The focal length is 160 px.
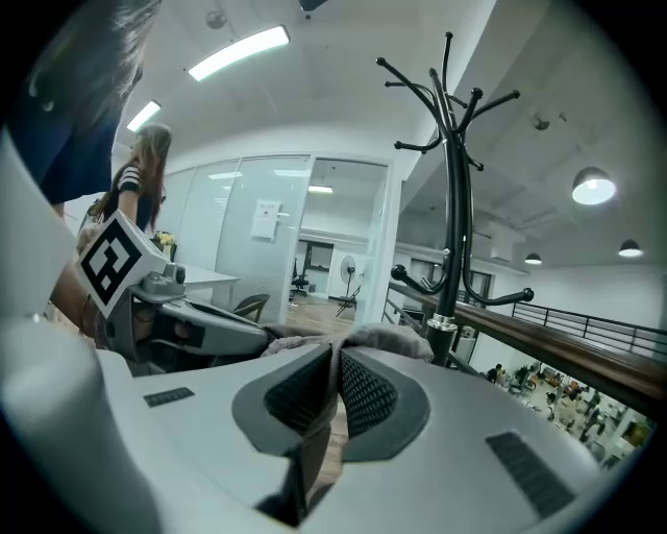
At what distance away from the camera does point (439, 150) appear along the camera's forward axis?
981 mm

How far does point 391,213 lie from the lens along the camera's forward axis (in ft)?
5.115

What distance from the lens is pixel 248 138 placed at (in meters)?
1.823

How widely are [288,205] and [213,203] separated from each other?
1228 millimetres

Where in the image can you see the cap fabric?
(388, 339)

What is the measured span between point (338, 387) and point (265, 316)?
6.277ft

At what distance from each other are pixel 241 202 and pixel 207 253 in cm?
85.0

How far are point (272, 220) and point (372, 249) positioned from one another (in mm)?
1248

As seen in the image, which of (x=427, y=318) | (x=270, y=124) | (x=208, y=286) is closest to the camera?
(x=427, y=318)

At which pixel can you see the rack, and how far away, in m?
[451,209], 0.241 m

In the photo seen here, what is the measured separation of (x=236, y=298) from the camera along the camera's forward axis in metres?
1.777

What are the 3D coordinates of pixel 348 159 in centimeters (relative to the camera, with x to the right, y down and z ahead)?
(15.9, -124.1, 163.9)

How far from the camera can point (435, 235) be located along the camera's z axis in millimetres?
3939

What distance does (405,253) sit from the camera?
4.346 meters

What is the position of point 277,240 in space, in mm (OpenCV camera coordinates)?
(-654, -284, 1732)

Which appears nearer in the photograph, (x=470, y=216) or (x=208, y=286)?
(x=470, y=216)

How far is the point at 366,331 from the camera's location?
0.107m

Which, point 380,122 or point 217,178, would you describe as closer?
point 380,122

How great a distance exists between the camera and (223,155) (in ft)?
6.134
